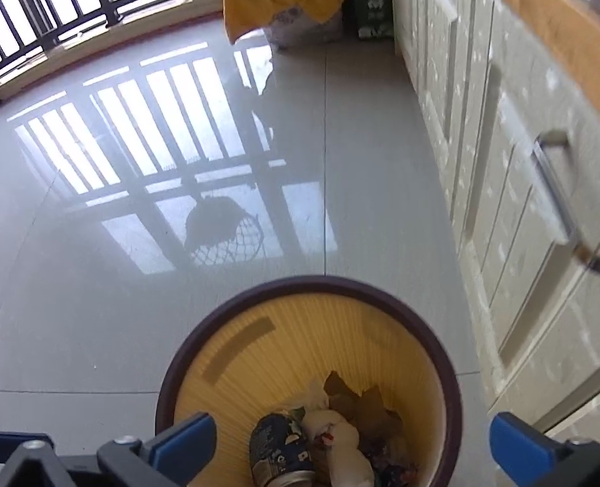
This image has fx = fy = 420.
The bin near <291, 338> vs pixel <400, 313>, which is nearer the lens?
That's pixel <400, 313>.
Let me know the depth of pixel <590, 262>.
6.2 in.
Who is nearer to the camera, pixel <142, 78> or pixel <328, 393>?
Pixel <328, 393>, I think.
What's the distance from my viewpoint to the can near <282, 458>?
It's about 16.3 in away.
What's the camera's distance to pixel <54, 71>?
The camera is 69.2 in from pixel <54, 71>.
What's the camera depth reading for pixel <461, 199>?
Roughly 20.6 in from the viewpoint.
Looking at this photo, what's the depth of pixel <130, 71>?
The depth is 57.2 in.
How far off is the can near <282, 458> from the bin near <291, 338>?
Just about 5.2 in.
